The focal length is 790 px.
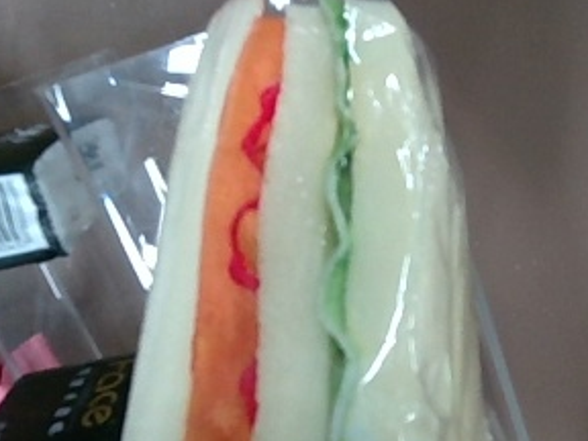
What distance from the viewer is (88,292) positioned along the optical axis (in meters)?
0.364

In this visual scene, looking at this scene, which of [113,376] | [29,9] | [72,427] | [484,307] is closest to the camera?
[72,427]

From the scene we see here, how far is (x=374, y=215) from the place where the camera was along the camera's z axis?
0.134m

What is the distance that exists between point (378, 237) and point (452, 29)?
0.662 ft

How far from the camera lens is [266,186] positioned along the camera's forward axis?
0.467ft

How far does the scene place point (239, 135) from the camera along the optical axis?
0.148 m

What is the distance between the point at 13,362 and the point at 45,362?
1.5 cm

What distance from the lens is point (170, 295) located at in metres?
0.144

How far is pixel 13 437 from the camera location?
0.238 m

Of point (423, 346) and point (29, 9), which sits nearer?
point (423, 346)

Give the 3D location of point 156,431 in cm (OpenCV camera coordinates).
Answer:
(-2.3, 3.6, 13.6)

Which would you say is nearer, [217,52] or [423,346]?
[423,346]

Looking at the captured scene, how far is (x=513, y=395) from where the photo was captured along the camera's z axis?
1.198 ft

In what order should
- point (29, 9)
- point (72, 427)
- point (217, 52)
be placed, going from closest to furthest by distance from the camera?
point (217, 52) → point (72, 427) → point (29, 9)

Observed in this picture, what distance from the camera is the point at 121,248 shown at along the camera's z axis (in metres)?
0.355

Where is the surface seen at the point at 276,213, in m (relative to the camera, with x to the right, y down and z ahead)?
(-0.003, -0.001, 0.140)

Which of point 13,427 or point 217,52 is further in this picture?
point 13,427

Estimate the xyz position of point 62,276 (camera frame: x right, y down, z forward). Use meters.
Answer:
(-0.100, 0.025, 0.362)

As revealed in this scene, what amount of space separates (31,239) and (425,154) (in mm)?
108

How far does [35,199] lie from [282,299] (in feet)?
0.290

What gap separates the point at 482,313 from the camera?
0.351 m

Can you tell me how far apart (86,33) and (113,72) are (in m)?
0.018
